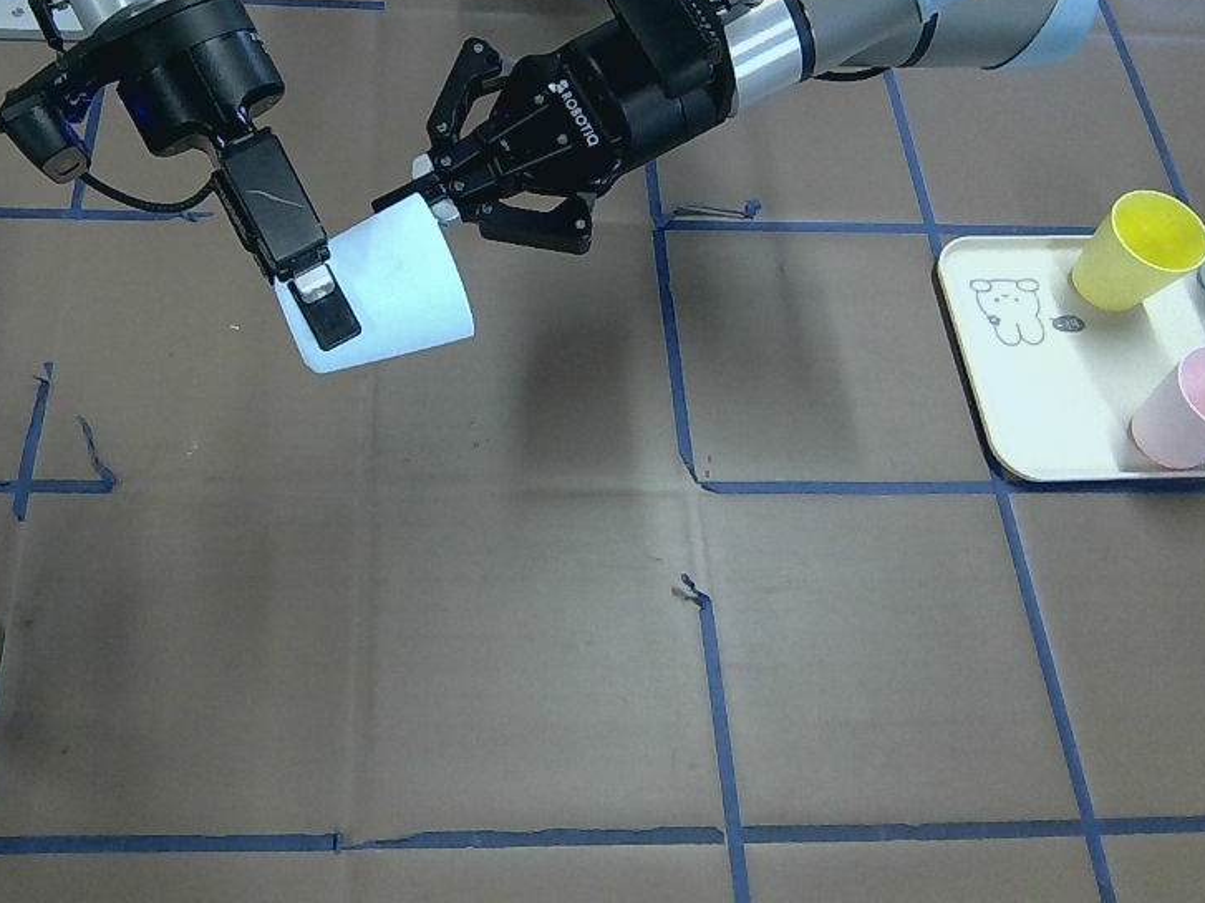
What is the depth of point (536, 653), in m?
0.80
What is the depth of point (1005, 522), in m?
0.86
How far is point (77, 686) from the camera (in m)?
0.77
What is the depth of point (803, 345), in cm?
93.6
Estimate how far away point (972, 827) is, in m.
0.76
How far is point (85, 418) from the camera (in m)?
0.87
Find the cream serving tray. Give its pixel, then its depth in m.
(1061, 380), 0.923 m
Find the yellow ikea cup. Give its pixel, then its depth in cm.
(1146, 241), 94.4 cm
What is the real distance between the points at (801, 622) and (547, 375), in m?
0.26
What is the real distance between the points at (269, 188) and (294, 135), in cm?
50.8
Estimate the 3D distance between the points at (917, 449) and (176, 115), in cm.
62.8
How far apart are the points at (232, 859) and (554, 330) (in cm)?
44.5
